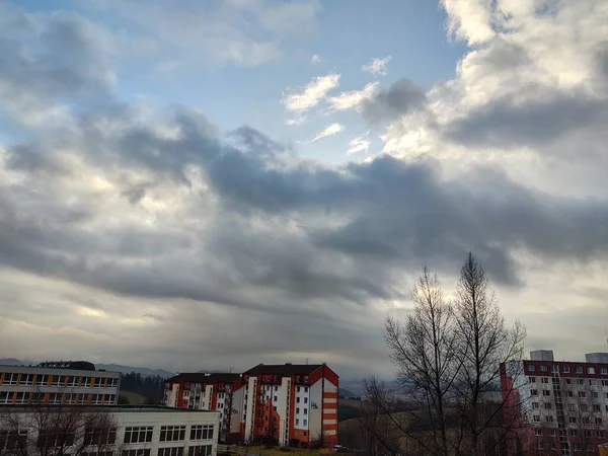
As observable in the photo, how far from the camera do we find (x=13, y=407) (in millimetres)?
35000

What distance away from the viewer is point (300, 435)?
78.1 meters

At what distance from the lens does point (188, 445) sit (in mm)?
45281

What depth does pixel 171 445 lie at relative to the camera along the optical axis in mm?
43531

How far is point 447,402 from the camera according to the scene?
55.3 ft

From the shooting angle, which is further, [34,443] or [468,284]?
[34,443]

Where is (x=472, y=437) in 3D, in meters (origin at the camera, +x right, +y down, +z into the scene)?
(6.50, 8.07, 15.19)

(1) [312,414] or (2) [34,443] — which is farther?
(1) [312,414]

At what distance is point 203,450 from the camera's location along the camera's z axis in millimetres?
46969

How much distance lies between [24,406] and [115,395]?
4324cm

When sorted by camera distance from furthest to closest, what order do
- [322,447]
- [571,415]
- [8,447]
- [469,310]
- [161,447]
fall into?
1. [322,447]
2. [571,415]
3. [161,447]
4. [8,447]
5. [469,310]

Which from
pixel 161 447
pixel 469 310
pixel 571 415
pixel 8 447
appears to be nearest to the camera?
pixel 469 310

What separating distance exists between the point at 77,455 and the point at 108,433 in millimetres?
5916

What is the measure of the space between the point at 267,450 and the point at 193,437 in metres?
31.9

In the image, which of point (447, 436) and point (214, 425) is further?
point (214, 425)

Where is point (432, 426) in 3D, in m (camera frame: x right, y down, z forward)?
(5.23, 8.08, 16.06)

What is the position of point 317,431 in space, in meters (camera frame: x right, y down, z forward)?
(2.71, 40.19, 77.94)

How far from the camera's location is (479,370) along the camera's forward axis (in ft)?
50.9

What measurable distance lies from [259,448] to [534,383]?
2000 inches

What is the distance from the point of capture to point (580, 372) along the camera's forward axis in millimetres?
70438

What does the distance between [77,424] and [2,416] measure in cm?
642

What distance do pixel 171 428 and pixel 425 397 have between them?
36755 millimetres

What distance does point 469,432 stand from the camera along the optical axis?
16.3 m
